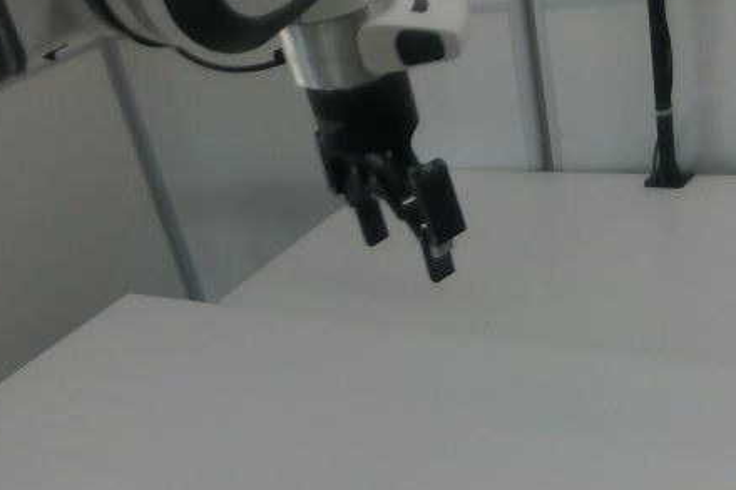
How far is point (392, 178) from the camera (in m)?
0.753
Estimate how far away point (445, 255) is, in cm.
78.2
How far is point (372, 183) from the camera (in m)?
0.764
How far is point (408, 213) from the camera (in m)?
0.762
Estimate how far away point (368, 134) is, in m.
0.723
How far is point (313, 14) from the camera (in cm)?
66.0
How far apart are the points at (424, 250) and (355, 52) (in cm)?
16.1
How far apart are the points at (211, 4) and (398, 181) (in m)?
0.205
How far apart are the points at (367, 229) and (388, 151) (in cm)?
12.5
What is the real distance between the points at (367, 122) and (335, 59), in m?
0.053
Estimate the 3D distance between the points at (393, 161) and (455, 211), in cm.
5.8
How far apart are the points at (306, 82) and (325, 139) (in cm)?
5.2
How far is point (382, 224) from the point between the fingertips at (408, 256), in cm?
4.5
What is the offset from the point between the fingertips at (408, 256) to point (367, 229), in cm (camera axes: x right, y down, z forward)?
-3.6, -2.5, 1.7
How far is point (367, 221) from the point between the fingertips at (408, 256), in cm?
4.9
